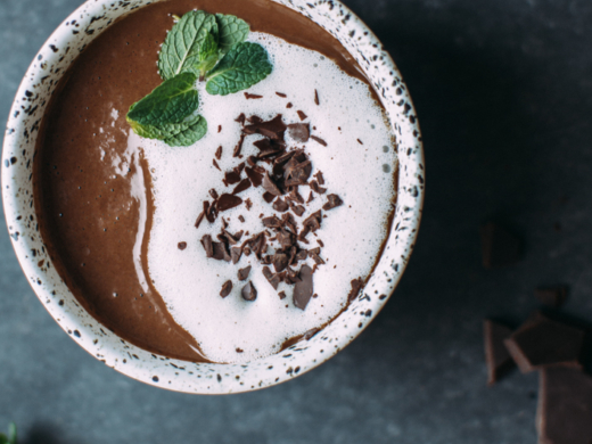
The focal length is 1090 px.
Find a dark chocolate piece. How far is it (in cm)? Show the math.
Position in the image: (545, 344)
Edge pixels: (506, 344), (584, 343)
Size in the image = sqrt((584 - 506)**2 + (344 - 343)**2) = 78 px
Physical size ~ 2.1 cm
Distance from the camera = focal length * physical size / size in the image = 1090 * 2.1 / 78 = 29.3 cm
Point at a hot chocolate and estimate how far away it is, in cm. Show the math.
Position in the image: (220, 192)
Edge pixels: (40, 224), (395, 149)
Size in the image = sqrt((395 - 40)**2 + (224 - 149)**2) = 363 px
Physical size ~ 8.6 cm
Distance from the camera = focal length * physical size / size in the image = 1090 * 8.6 / 363 = 25.8 cm
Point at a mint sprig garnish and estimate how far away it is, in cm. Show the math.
Position in the image: (192, 64)
Edge pixels: (144, 138), (244, 19)
Size in the image = sqrt((244 - 144)**2 + (138 - 19)**2) = 155 px
Physical size ~ 3.6 cm
Distance from the camera = focal length * physical size / size in the image = 1090 * 3.6 / 155 = 25.3 cm
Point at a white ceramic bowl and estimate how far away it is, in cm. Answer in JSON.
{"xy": [48, 85], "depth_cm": 25.8}
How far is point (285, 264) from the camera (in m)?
0.26
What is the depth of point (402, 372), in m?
0.30
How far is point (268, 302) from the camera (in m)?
0.26
